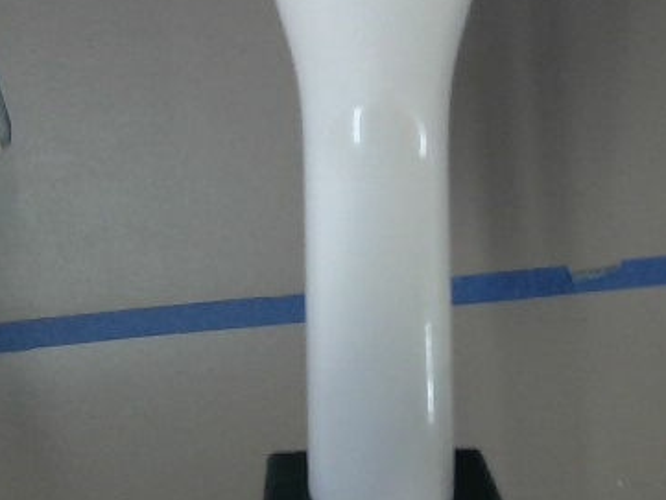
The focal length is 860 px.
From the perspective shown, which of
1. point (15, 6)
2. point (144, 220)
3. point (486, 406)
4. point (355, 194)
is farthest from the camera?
point (486, 406)

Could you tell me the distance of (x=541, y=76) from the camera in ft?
0.823

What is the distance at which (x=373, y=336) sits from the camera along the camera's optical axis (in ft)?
0.431

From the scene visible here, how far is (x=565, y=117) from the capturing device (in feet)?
0.837

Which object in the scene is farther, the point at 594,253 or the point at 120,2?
the point at 594,253

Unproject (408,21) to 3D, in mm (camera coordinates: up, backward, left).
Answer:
(33, -124, -11)

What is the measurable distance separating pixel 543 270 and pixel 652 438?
73 millimetres

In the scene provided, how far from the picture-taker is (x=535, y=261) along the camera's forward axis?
0.886 feet

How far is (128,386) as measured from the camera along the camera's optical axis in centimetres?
27.9

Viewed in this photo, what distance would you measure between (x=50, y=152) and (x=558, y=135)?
152mm

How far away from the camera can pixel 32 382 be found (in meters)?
0.277

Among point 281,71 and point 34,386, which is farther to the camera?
point 34,386

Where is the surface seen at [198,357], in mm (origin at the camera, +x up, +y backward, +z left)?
(-34, -277, 43)

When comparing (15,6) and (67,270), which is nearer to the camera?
(15,6)

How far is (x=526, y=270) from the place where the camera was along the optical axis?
0.889 feet

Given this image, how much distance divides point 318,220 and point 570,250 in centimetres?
15.5

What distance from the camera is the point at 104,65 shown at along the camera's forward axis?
245 millimetres

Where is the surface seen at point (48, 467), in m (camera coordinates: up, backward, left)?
(-0.073, -0.288, 0.095)

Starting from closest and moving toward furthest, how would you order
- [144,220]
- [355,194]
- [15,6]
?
[355,194]
[15,6]
[144,220]

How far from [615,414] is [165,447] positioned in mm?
149

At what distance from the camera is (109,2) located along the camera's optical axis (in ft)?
0.783

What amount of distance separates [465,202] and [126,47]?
111mm

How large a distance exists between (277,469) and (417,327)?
4.1 centimetres
